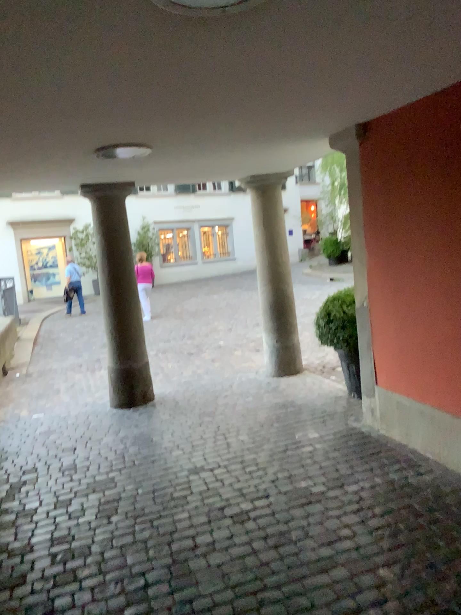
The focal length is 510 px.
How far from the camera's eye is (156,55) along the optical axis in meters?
1.82

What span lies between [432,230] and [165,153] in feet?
6.24

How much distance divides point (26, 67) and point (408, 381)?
2.78m

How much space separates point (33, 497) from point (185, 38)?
9.18 feet

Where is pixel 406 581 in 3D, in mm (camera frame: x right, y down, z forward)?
(715, 1137, 2064)

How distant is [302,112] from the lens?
2.84 metres

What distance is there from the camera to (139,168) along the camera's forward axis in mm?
4113

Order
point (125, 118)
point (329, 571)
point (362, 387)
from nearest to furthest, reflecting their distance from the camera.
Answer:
point (329, 571) < point (125, 118) < point (362, 387)

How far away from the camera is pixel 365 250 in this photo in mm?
3549

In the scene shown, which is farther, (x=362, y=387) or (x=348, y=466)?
(x=362, y=387)

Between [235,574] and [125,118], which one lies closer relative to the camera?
[235,574]

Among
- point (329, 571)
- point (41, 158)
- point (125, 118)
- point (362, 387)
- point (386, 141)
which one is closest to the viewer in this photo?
point (329, 571)

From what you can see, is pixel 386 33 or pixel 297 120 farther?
pixel 297 120

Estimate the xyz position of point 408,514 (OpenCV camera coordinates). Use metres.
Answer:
(0.90, 1.07, 2.56)

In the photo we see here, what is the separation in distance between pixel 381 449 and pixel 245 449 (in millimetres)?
944

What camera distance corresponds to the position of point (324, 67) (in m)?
2.11

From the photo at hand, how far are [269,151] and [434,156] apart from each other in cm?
155

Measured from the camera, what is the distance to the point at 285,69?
2096 millimetres

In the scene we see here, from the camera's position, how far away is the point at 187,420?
4.47 m

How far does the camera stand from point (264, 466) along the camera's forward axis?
3.32 m

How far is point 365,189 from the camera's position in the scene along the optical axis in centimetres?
344

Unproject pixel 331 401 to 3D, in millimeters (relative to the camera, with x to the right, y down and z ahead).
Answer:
(909, 895, 4539)

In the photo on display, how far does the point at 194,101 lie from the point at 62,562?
2.29 m
